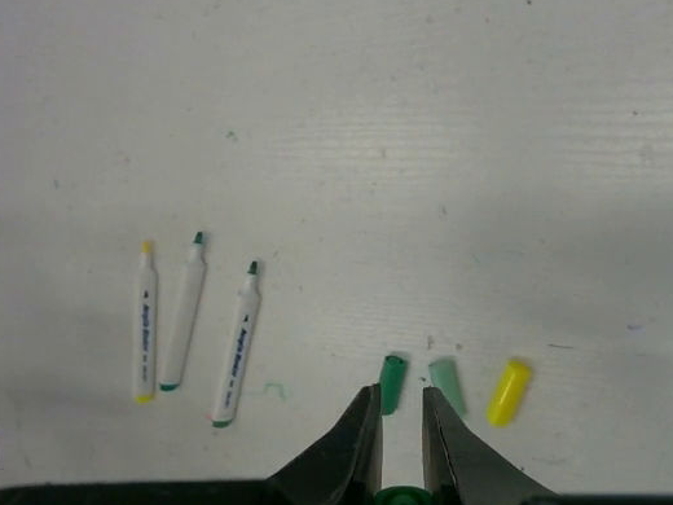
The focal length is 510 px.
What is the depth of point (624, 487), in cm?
23.4
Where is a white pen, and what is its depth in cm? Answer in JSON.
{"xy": [223, 413], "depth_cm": 31.5}
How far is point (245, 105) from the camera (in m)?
0.273
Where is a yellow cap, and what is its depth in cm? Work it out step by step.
Pixel: (517, 376)
Edges: (494, 425), (522, 362)
Span in pixels = √((522 − 494)² + (425 − 362)²) = 69 px
Physical span ≈ 3.3 cm
Depth = focal length × physical span ÷ span in pixels = 510 × 3.3 ÷ 69 = 24.4 cm
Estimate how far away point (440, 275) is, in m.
0.248
